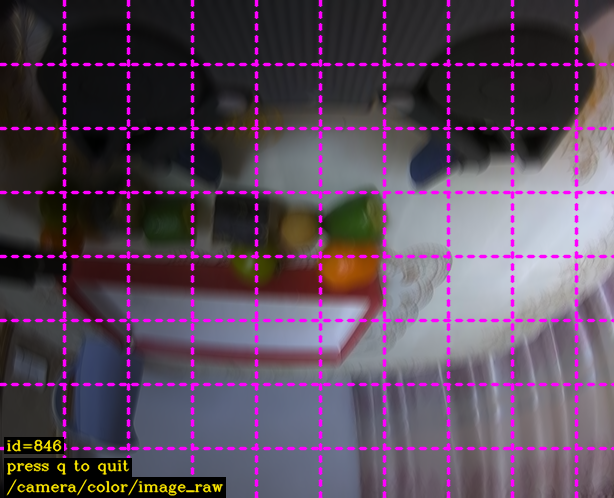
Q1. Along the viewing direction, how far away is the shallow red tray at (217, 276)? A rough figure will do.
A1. About 21 cm.

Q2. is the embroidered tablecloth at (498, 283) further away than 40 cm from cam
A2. No.

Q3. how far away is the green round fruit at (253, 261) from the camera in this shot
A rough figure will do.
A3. About 19 cm.

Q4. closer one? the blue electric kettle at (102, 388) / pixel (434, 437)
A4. The blue electric kettle at (102, 388).

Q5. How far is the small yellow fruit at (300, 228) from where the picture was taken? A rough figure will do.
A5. About 17 cm.

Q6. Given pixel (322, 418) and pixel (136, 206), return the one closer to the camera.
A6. Pixel (136, 206).

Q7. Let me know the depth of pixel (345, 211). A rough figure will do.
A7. About 17 cm.

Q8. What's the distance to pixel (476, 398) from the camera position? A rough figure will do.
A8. About 76 cm.

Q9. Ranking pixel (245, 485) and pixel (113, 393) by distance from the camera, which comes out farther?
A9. Pixel (245, 485).

